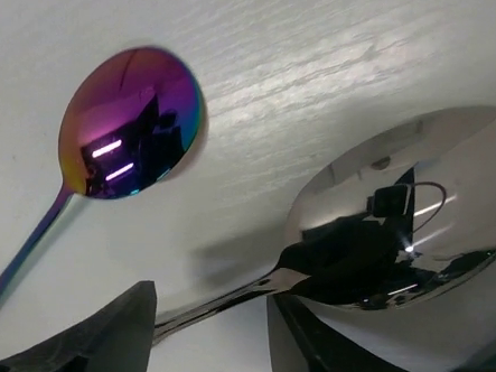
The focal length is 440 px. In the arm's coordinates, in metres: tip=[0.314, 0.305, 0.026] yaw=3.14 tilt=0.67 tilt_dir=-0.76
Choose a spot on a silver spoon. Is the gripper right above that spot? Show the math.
Silver spoon: at (420, 206)
Spot straight below the gripper: (225, 280)
Offset right in the picture ≈ 0.060 m
Offset up in the picture ≈ 0.042 m
Picture right, in the arm's axes = (cos(yaw), sin(yaw)) = (cos(3.14), sin(3.14)) = (-1.000, 0.002)
Picture up, in the arm's axes = (-sin(yaw), cos(yaw)) = (-0.002, -1.000)
Move = offset right × picture right + offset up × picture up = 0.060 × (-1.000, 0.002) + 0.042 × (-0.002, -1.000) = (-0.060, -0.042) m
Target = tip + move = (0.314, 0.305) + (-0.060, -0.042) = (0.254, 0.263) m
Distance to move = √((-0.060)² + (-0.042)²) = 0.073 m
Lined up (within 0.02 m)? 0.073 ≥ 0.02, so no
